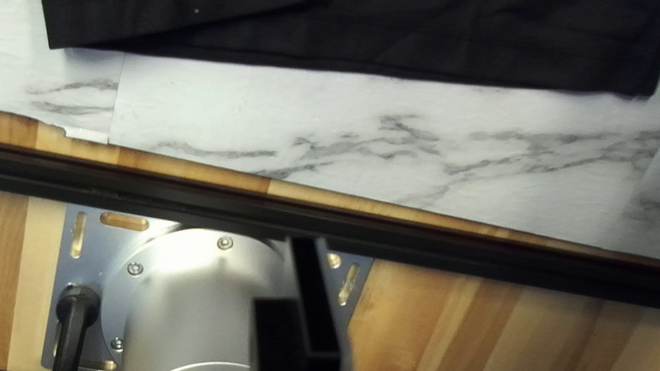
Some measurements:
what is distance between the surface at 134,107 and the surface at 586,165
Give it in centimetres. Tell me briefly.
The real-world distance between the surface at 134,107 and the surface at 586,165 is approximately 26.1 centimeters.
What is the distance between the camera and the surface at 134,107? Give it in centimetres. Tell me briefly.
From the viewpoint of this photo, the surface at 134,107 is 40.0 centimeters away.
distance the surface at 172,227 and the surface at 129,151
Give it in centimetres. Tell me briefly.
The distance of the surface at 172,227 from the surface at 129,151 is about 5.2 centimeters.
